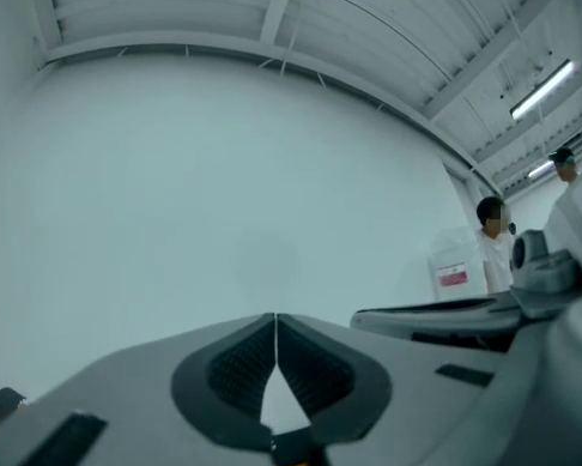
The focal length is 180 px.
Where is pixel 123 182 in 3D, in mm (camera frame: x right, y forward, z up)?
(-612, 493, 184)

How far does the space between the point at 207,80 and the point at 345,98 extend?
110.1 cm

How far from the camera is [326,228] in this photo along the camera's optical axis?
74.3 cm

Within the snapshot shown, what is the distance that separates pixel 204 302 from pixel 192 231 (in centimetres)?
23.2

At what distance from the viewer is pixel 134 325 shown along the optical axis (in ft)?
1.263

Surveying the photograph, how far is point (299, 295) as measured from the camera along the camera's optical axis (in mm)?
609

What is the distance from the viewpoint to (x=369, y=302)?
0.698 metres

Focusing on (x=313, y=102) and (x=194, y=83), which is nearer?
(x=194, y=83)

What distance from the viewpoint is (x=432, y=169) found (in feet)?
4.643

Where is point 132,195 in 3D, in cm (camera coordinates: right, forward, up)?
(-55.9, 49.5, 13.0)

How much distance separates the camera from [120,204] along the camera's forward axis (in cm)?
46.9

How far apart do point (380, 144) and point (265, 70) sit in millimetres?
1032

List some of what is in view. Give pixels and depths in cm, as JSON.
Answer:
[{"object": "bare white wall", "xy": [254, 194], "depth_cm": 67.6}]

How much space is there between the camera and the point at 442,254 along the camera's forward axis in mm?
832

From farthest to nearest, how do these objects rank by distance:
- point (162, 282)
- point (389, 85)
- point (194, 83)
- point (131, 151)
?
point (389, 85) > point (194, 83) > point (131, 151) > point (162, 282)

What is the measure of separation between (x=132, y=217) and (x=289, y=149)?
2.386 feet

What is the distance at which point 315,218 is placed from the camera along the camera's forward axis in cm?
74.1

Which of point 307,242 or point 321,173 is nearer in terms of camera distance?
point 307,242
